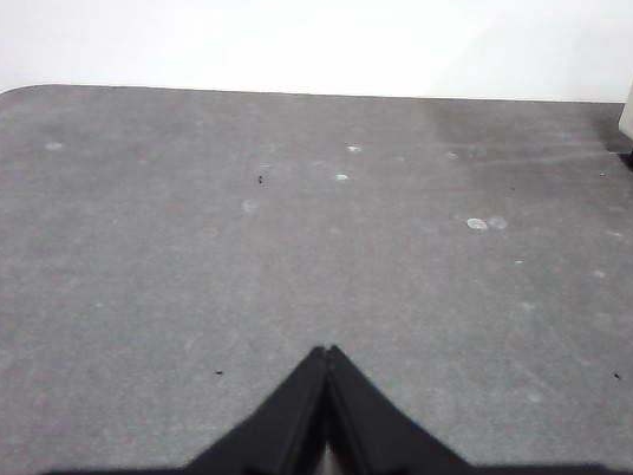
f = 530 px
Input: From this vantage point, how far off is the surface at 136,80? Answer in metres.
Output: 0.704 m
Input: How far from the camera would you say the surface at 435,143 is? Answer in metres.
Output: 0.576 m
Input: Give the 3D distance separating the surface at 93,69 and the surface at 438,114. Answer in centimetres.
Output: 43.7 cm
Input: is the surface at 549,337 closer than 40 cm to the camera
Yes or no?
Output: yes
